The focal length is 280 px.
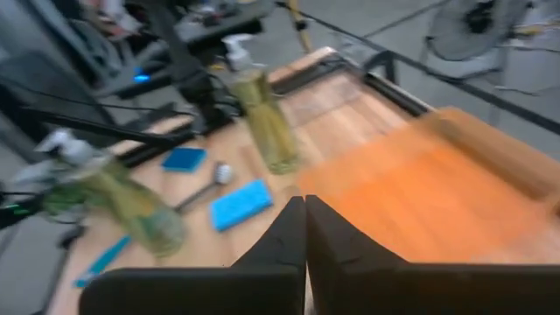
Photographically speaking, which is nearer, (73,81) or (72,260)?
(72,260)

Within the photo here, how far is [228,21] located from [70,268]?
83.4cm

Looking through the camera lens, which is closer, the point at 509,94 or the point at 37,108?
the point at 37,108

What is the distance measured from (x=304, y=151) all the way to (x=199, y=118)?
1.148 feet

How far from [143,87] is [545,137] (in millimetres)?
1846

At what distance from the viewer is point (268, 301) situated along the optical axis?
0.036m

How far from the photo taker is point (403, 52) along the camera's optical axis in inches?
93.83

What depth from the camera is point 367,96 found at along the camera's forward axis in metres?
0.620

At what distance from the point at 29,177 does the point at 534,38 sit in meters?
2.941

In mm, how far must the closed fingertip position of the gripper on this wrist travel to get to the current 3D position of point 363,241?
42

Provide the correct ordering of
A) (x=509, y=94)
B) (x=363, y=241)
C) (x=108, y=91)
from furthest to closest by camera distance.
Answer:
(x=509, y=94) > (x=108, y=91) > (x=363, y=241)

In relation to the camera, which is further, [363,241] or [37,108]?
[37,108]

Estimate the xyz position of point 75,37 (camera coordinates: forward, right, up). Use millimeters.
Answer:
(4276, -3074, 1858)

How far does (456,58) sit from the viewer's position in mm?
1849

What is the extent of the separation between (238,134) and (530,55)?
2.160m

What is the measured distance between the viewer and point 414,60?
224.7 centimetres

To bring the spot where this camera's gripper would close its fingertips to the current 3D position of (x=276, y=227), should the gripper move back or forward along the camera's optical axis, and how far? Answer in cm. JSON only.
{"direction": "back", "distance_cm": 3.2}

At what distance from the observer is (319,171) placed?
0.417m

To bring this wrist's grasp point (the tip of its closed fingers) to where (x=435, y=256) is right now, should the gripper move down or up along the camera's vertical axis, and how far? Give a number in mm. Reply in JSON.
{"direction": "down", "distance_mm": 97}

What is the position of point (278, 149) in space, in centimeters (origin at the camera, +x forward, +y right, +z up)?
(49.9, 0.2, 1.8)

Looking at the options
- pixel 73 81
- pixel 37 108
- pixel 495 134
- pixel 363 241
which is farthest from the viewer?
pixel 73 81

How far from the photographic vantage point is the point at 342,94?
0.657 metres

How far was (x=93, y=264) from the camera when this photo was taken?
508 millimetres

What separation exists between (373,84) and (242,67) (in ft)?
1.118

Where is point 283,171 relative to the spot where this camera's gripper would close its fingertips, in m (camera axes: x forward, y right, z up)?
(0.418, -0.001, -0.005)

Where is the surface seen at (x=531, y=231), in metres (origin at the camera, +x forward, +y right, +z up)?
(0.316, 0.286, -0.081)

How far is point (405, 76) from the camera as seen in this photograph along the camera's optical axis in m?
2.130
